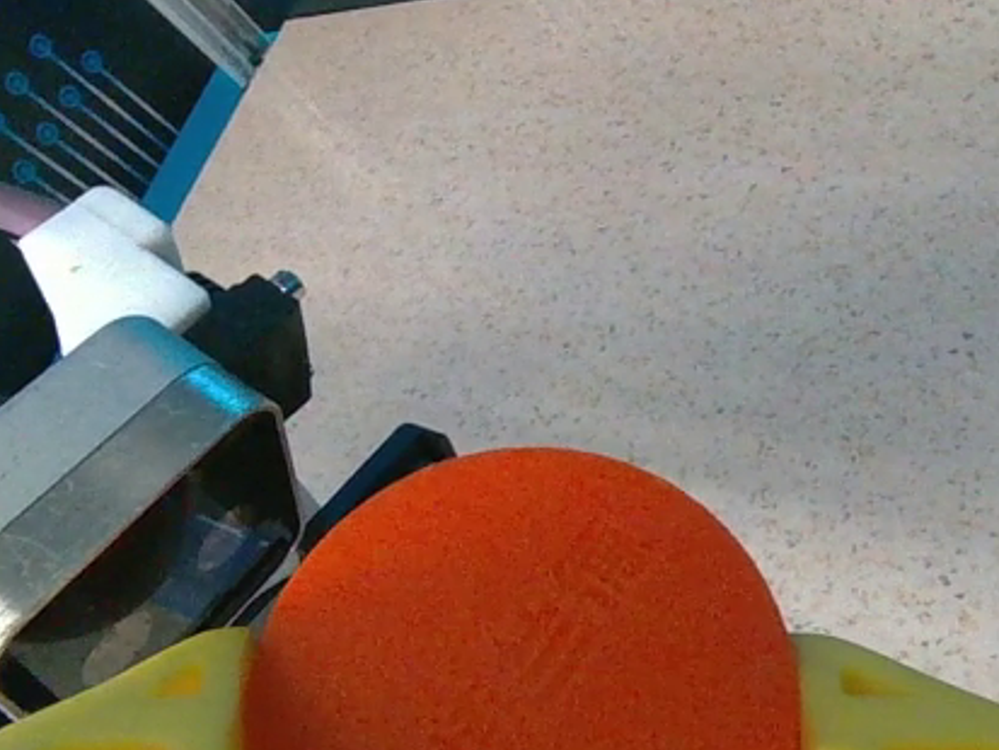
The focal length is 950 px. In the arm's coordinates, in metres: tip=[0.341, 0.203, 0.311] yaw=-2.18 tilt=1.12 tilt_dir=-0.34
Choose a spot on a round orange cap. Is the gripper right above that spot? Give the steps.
Round orange cap: pixel (523, 688)
Spot straight below the gripper: (527, 697)
Gap right in the image ≈ 0.008 m
Gap up in the image ≈ -0.003 m
Image right, in the arm's axes = (cos(yaw), sin(yaw)) = (cos(-2.18), sin(-2.18)) = (-0.572, -0.820)
Image up, in the arm's axes = (-sin(yaw), cos(yaw)) = (0.820, -0.572)
Move = gap right × image right + gap up × image up = 0.008 × (-0.572, -0.820) + (-0.003) × (0.820, -0.572) = (-0.007, -0.005) m
Target = tip + move = (0.341, 0.203) + (-0.007, -0.005) = (0.334, 0.198) m
Distance to move = √((-0.007)² + (-0.005)²) = 0.009 m
Lined up (within 0.02 m)? 0.009 < 0.02, so yes
